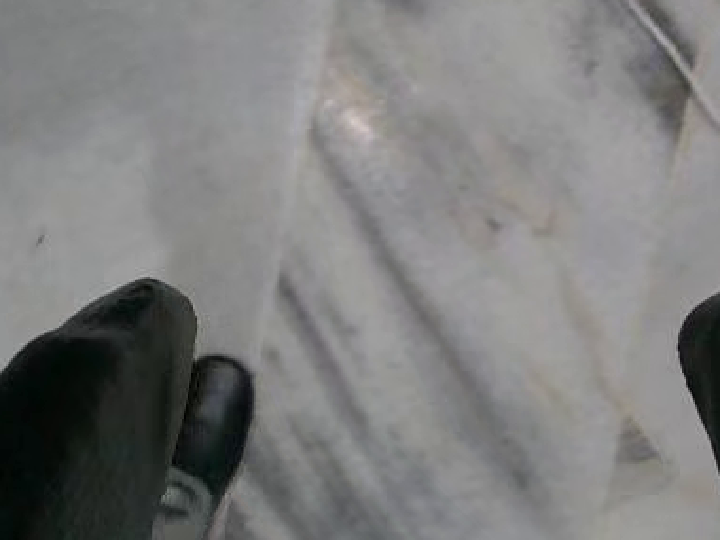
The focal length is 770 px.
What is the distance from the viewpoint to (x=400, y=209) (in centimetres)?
65.1

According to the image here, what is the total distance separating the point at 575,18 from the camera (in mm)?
663

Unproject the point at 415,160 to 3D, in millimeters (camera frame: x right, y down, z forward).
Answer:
(48, -93, 652)

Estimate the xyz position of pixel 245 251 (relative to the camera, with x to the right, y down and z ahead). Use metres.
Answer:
(-0.095, -0.016, 0.641)

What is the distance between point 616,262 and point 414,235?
0.18m

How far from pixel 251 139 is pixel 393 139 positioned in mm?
119

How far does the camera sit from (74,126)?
2.064 feet

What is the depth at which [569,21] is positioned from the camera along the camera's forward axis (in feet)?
2.17

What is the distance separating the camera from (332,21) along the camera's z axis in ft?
2.12

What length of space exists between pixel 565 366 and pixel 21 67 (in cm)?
51.6

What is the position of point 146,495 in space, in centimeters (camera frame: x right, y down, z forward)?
(-2.4, 2.5, 8.6)

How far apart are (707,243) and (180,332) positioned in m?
0.66

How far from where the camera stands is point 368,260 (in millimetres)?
648

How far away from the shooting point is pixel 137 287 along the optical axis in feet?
0.33

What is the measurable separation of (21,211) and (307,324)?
249mm

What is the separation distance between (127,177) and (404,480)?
13.45 inches

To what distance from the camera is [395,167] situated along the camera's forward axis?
0.65 meters

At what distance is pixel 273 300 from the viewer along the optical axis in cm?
64.3
